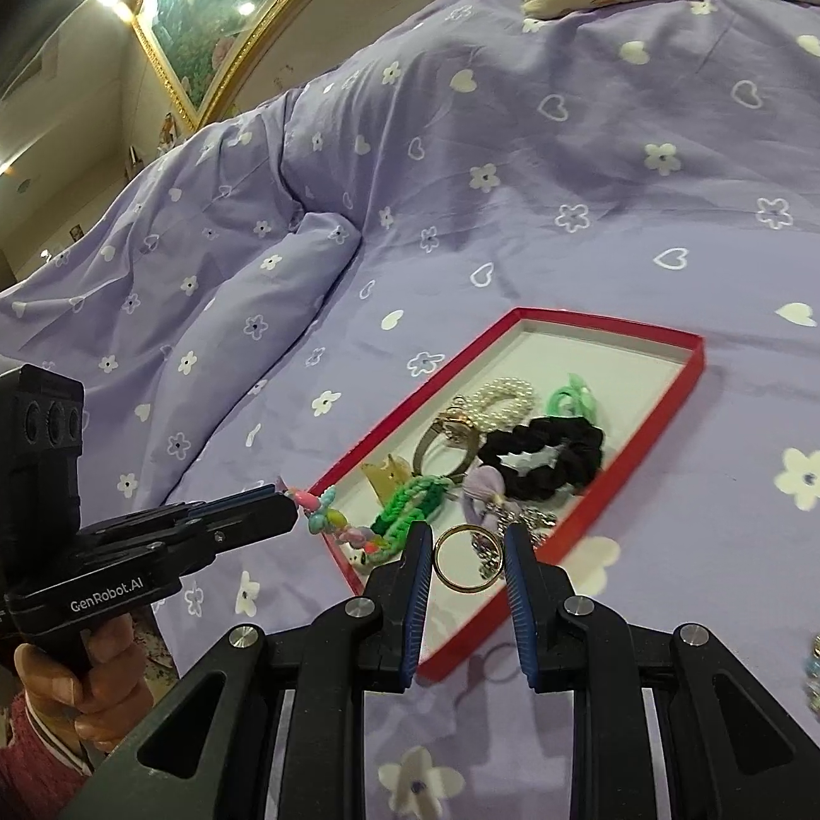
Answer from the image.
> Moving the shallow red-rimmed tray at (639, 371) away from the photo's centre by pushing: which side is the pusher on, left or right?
left
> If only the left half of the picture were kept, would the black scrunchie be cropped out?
yes
